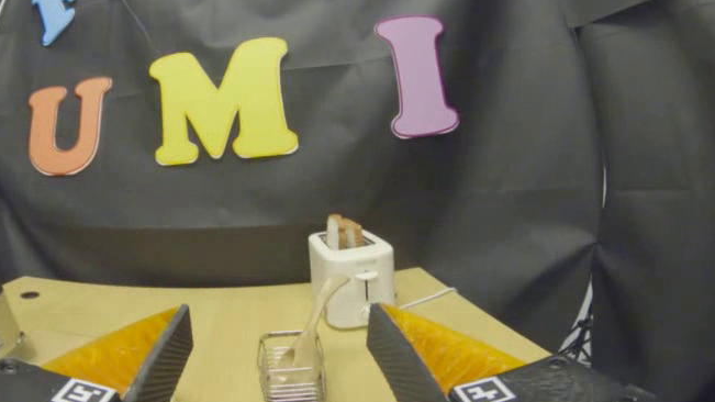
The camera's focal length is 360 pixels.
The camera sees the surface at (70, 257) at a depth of 77.6 centimeters.
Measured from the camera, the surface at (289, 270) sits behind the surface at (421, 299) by 13.6 centimeters.
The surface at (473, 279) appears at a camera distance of 80.7 centimeters.
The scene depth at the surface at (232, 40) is 75.4 centimeters.
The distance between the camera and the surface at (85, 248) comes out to 77.3 centimeters.
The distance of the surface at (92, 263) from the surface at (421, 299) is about 84.2 centimeters.
